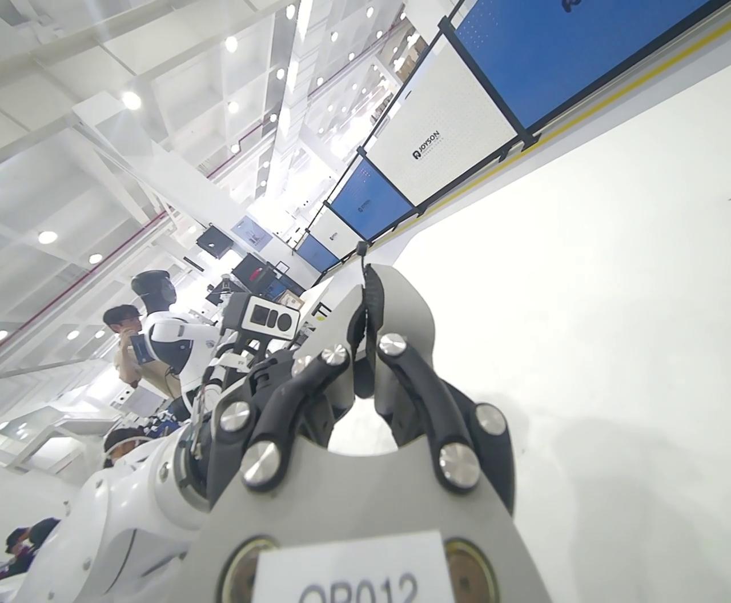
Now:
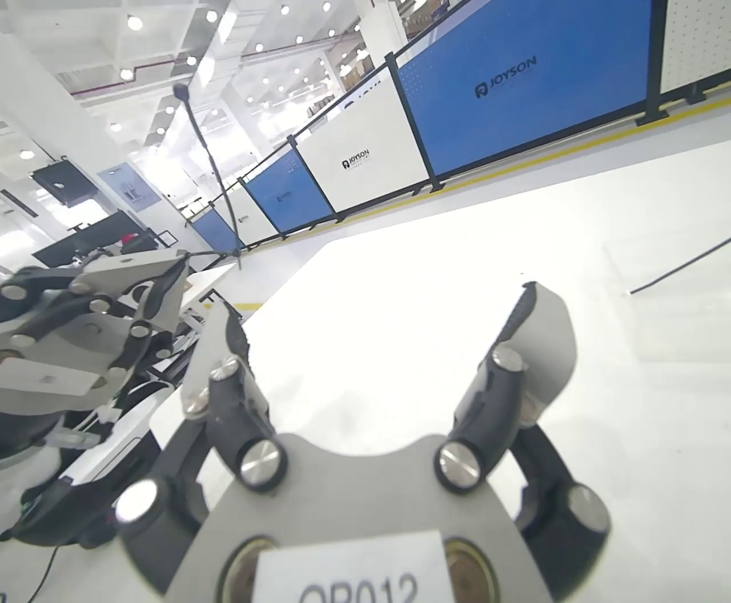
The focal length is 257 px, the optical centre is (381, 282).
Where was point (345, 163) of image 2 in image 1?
[415, 154]
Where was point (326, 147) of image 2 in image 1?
[394, 145]
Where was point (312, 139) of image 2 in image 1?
[379, 143]
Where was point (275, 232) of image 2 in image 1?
[362, 241]
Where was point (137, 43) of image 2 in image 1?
[237, 121]
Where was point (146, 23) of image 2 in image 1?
[240, 103]
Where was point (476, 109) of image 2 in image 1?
[566, 29]
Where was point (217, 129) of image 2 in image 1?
[301, 166]
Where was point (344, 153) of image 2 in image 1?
[413, 144]
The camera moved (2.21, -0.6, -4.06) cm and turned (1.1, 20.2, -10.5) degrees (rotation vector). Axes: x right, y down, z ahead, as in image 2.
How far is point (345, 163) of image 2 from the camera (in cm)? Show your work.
Match in image 1: (415, 154)
Lens distortion: small
Without the rotation = (415, 154) rotated by (-1.1, -20.2, 10.5) degrees = (346, 160)
Parallax in y = 160 - 163 = -3 px, too small to triangulate
Depth ~ 236.3 cm
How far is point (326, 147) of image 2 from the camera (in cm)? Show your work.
Match in image 1: (394, 145)
Lens distortion: small
Without the rotation = (394, 145) rotated by (-1.1, -20.2, 10.5) degrees = (327, 144)
Parallax in y = 144 - 147 = -3 px, too small to triangulate
Depth ~ 232.4 cm
